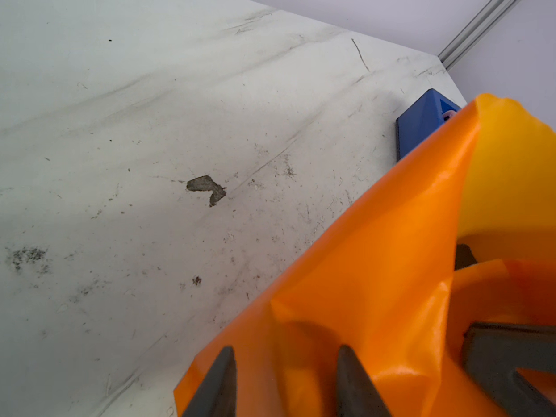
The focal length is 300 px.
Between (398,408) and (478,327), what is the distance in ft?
0.155

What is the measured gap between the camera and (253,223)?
26.1 centimetres

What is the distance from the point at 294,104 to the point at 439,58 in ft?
1.734

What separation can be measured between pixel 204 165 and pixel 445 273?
214mm

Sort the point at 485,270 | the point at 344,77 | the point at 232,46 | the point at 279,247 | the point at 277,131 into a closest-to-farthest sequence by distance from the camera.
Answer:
1. the point at 485,270
2. the point at 279,247
3. the point at 277,131
4. the point at 232,46
5. the point at 344,77

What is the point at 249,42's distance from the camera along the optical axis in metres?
0.365

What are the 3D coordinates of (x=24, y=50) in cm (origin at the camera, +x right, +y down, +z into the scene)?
(-19.8, -11.6, 23.8)

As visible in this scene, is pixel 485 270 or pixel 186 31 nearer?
pixel 485 270

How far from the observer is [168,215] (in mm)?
232

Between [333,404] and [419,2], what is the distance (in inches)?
25.51

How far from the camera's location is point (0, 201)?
19.1 centimetres

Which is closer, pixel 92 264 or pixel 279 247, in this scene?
pixel 92 264

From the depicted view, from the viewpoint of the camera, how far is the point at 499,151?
0.099m

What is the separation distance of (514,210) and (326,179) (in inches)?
8.20

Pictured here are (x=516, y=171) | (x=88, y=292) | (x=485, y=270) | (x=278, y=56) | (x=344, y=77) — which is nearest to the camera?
(x=516, y=171)

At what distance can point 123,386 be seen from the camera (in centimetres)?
17.9

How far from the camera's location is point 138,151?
244 millimetres

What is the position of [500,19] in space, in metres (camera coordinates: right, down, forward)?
(0.459, -0.363, 0.587)

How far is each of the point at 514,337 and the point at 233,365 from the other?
9.8 centimetres

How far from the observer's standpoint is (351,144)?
36.8cm

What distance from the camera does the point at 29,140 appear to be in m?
0.213

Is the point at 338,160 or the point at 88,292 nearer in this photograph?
the point at 88,292

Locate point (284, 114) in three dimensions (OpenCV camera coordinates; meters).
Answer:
(0.008, -0.100, 0.338)
